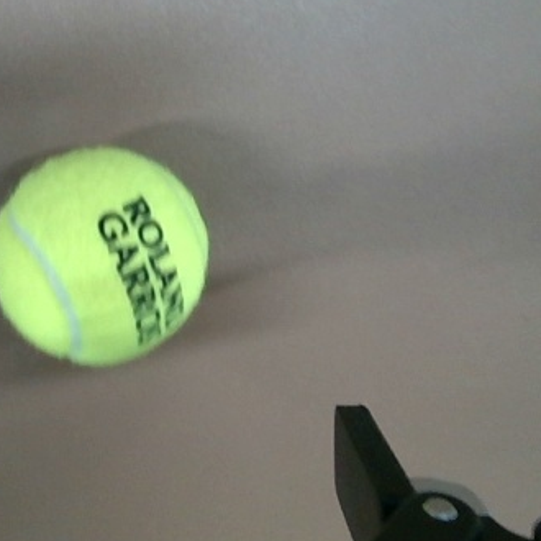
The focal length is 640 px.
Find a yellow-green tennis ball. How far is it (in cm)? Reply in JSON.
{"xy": [97, 238], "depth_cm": 17.8}
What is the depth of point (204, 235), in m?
0.201
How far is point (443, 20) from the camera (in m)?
0.218
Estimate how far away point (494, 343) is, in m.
0.258
